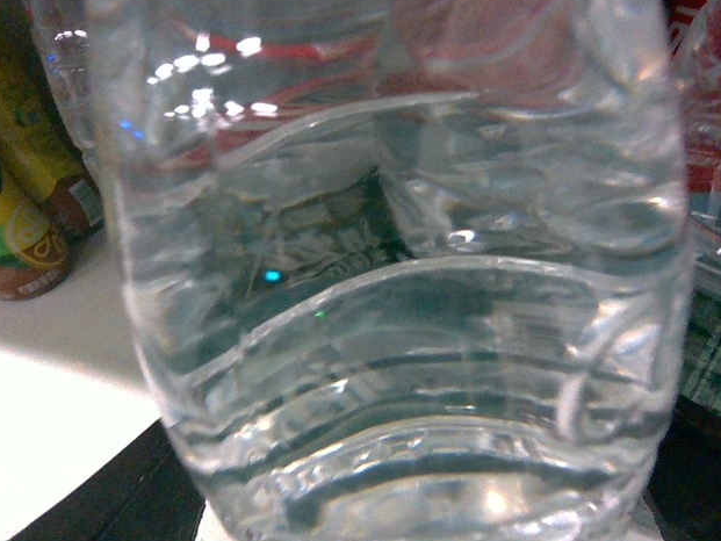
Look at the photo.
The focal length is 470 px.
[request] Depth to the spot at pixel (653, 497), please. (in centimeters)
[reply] 8.2 cm
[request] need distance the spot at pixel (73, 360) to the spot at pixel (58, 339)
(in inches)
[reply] 1.1 in
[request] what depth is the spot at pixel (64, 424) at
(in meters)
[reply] 0.245 m
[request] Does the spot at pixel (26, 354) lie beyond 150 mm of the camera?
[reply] yes
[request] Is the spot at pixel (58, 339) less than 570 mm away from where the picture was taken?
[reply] yes
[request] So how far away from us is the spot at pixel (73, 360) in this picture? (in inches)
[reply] 11.1 in
